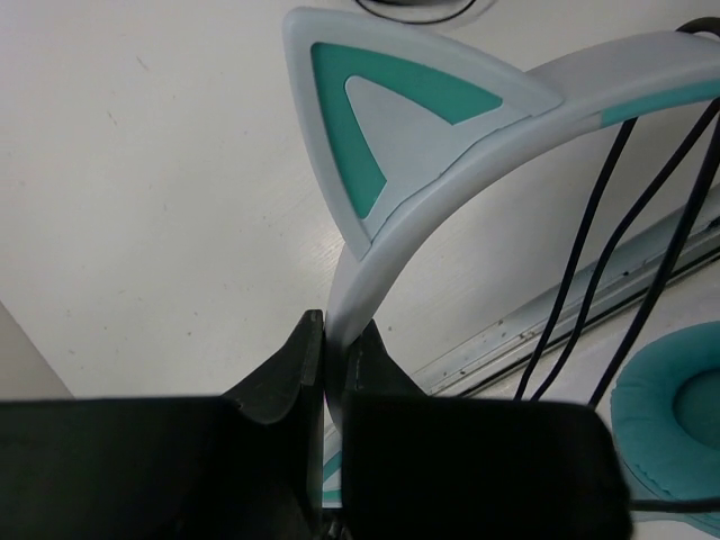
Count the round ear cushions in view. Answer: One.
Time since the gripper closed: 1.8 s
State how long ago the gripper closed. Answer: The gripper closed 1.8 s ago.
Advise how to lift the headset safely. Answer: Grip the headband gently and keep the cables from snagging.
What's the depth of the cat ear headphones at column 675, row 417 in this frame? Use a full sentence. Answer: In camera coordinates, the cat ear headphones at column 675, row 417 have a depth of 16.1 centimeters.
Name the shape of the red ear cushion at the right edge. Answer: It's round, but teal, not red.
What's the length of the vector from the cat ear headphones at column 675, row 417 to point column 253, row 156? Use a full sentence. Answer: A straight line from the cat ear headphones at column 675, row 417 to point column 253, row 156 would be 35.1 centimeters long.
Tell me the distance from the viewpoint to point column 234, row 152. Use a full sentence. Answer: The photo places point column 234, row 152 at a depth of 39.8 centimeters.
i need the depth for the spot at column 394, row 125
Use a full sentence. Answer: The depth of the spot at column 394, row 125 is 8.6 centimeters.
